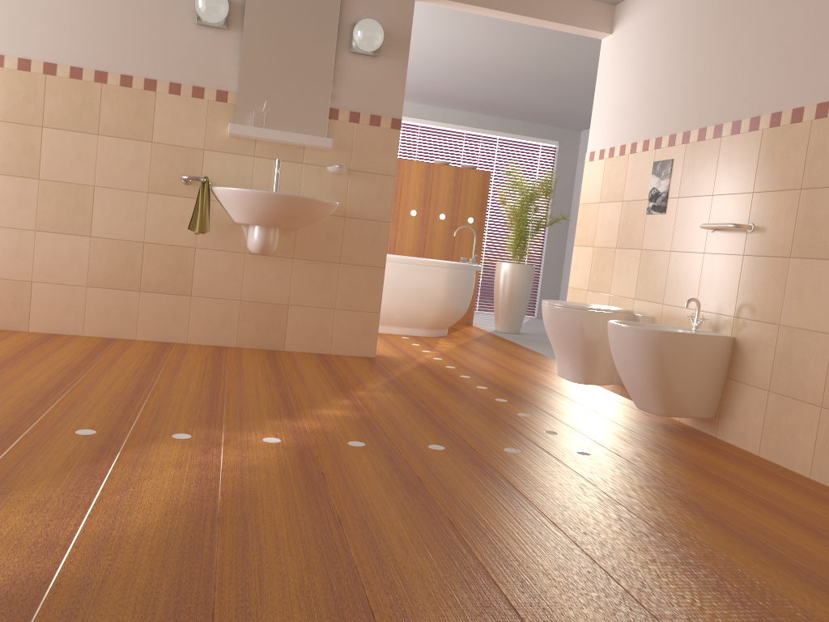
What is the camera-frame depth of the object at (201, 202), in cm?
376.4
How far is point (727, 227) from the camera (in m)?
3.136
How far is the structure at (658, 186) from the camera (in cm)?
373.0
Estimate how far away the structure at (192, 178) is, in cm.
374.3
